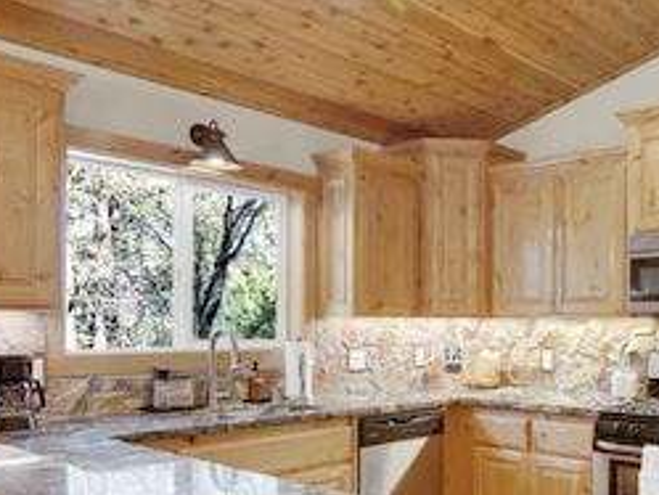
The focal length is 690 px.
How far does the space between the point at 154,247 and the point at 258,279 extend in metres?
0.61

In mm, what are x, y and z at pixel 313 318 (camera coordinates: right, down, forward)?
(-61, 455, 4389)

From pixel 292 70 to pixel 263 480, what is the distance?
268 cm

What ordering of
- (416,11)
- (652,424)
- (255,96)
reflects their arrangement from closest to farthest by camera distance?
(652,424) → (416,11) → (255,96)

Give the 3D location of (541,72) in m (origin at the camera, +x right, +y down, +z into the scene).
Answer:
(1.27, -1.03, 4.06)

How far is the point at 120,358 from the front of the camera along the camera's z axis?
145 inches

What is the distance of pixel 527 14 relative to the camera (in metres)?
3.59

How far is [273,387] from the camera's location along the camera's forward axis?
4.14 m

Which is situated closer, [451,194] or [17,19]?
[17,19]

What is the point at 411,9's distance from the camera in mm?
3485

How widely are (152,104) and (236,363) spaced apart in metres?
1.36

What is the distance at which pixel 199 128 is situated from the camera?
378 centimetres

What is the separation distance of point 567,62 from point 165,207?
239cm

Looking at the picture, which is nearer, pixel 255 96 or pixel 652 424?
pixel 652 424

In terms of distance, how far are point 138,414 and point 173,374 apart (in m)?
0.24

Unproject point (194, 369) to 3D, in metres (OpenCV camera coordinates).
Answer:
(-0.67, 0.67, 3.95)

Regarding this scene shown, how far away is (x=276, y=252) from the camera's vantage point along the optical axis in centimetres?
444

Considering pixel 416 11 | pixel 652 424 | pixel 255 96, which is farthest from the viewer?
pixel 255 96

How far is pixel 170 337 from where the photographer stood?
13.0ft

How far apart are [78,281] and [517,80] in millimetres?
2597

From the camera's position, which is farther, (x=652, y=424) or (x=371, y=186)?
(x=371, y=186)

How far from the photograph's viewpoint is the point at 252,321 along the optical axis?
169 inches

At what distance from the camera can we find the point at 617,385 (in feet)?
11.8
